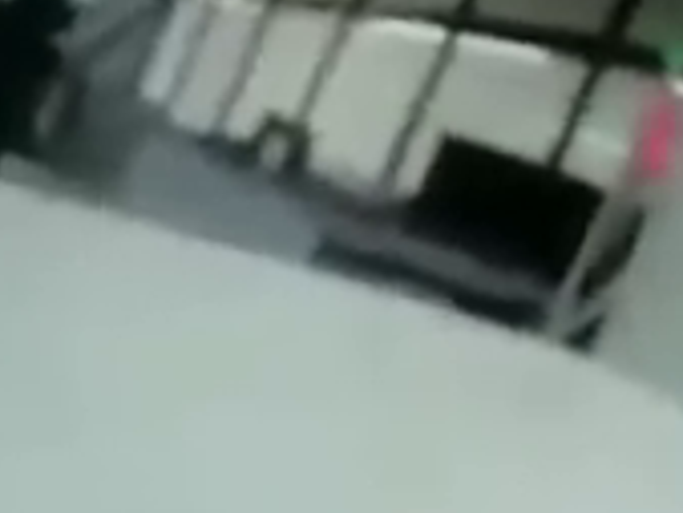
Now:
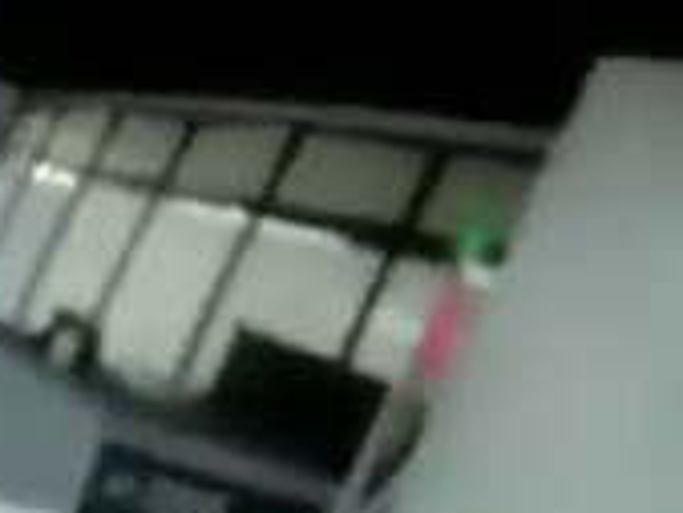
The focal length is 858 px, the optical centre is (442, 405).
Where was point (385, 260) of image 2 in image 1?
[591, 71]
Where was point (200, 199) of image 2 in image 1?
[395, 17]
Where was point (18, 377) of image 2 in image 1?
[226, 181]
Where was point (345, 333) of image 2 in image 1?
[553, 141]
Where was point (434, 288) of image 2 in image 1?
[643, 99]
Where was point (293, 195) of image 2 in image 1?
[492, 10]
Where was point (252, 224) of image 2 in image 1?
[450, 38]
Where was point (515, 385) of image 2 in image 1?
out of view
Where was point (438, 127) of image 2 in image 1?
out of view
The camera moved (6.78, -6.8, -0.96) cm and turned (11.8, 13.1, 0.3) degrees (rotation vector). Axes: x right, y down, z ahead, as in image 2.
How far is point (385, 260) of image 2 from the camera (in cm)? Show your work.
Same point in image 1: (591, 71)
Lens distortion: too large to triangulate
Estimated depth ~ 385.7 cm
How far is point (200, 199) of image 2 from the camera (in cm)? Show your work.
Same point in image 1: (395, 17)
Lens distortion: too large to triangulate
Estimated depth ~ 443.7 cm
